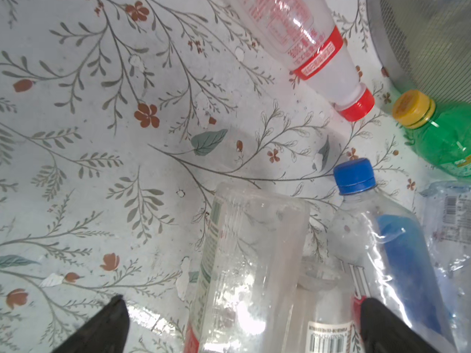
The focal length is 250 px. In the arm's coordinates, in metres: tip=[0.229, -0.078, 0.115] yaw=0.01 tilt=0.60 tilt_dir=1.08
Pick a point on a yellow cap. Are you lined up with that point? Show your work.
Yellow cap: pixel (415, 107)
Going straight down, the gripper lands at: (208, 245)
Offset right in the image ~ 0.178 m
Offset up in the image ~ 0.109 m
Image right, in the arm's axes = (cos(yaw), sin(yaw)) = (cos(0.01), sin(0.01)) = (1.000, 0.010)
Image up, in the arm's axes = (-sin(yaw), cos(yaw)) = (-0.010, 1.000)
Move = offset right * image right + offset up * image up = 0.178 * (1.000, 0.010) + 0.109 * (-0.010, 1.000) = (0.177, 0.111) m
New position = tip + move = (0.229, -0.078) + (0.177, 0.111) = (0.406, 0.033) m
Length of the move = sqrt(0.177**2 + 0.111**2) = 0.209 m
Lined up (within 0.02 m)? 0.209 >= 0.02, so no
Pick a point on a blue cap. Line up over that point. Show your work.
Blue cap: pixel (354, 176)
Going straight down, the gripper lands at: (208, 245)
Offset right in the image ~ 0.110 m
Offset up in the image ~ 0.051 m
Image right, in the arm's axes = (cos(yaw), sin(yaw)) = (cos(0.01), sin(0.01)) = (1.000, 0.010)
Image up, in the arm's axes = (-sin(yaw), cos(yaw)) = (-0.010, 1.000)
Move = offset right * image right + offset up * image up = 0.110 * (1.000, 0.010) + 0.051 * (-0.010, 1.000) = (0.109, 0.052) m
New position = tip + move = (0.229, -0.078) + (0.109, 0.052) = (0.338, -0.026) m
Length of the move = sqrt(0.109**2 + 0.052**2) = 0.121 m
Lined up before moving (within 0.02 m)? 0.121 >= 0.02, so no
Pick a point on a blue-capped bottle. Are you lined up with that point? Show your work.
Blue-capped bottle: pixel (376, 237)
Going straight down, the gripper lands at: (208, 245)
Offset right in the image ~ 0.117 m
Offset up in the image ~ 0.008 m
Image right, in the arm's axes = (cos(yaw), sin(yaw)) = (cos(0.01), sin(0.01)) = (1.000, 0.010)
Image up, in the arm's axes = (-sin(yaw), cos(yaw)) = (-0.010, 1.000)
Move = offset right * image right + offset up * image up = 0.117 * (1.000, 0.010) + 0.008 * (-0.010, 1.000) = (0.117, 0.009) m
New position = tip + move = (0.229, -0.078) + (0.117, 0.009) = (0.346, -0.069) m
Length of the move = sqrt(0.117**2 + 0.009**2) = 0.117 m
Lined up (within 0.02 m)? 0.117 >= 0.02, so no
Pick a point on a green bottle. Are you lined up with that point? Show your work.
Green bottle: pixel (452, 132)
Going straight down, the gripper lands at: (208, 245)
Offset right in the image ~ 0.215 m
Offset up in the image ~ 0.089 m
Image right, in the arm's axes = (cos(yaw), sin(yaw)) = (cos(0.01), sin(0.01)) = (1.000, 0.010)
Image up, in the arm's axes = (-sin(yaw), cos(yaw)) = (-0.010, 1.000)
Move = offset right * image right + offset up * image up = 0.215 * (1.000, 0.010) + 0.089 * (-0.010, 1.000) = (0.214, 0.091) m
New position = tip + move = (0.229, -0.078) + (0.214, 0.091) = (0.443, 0.013) m
Length of the move = sqrt(0.214**2 + 0.091**2) = 0.233 m
Lined up (within 0.02 m)? 0.233 >= 0.02, so no
